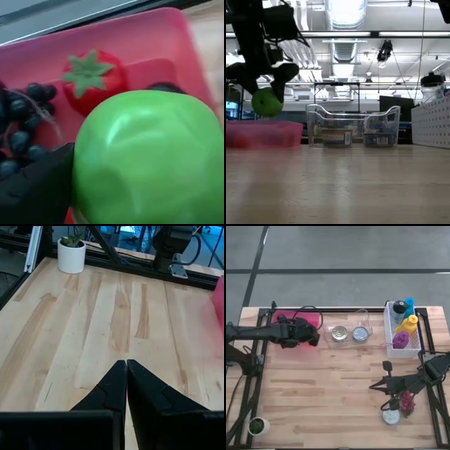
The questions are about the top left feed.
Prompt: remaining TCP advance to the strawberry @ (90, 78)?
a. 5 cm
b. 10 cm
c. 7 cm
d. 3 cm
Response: b.

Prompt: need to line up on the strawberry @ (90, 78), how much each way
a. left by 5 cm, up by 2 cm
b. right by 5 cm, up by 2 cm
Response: a.

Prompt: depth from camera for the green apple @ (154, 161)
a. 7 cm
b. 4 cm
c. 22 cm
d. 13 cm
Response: a.

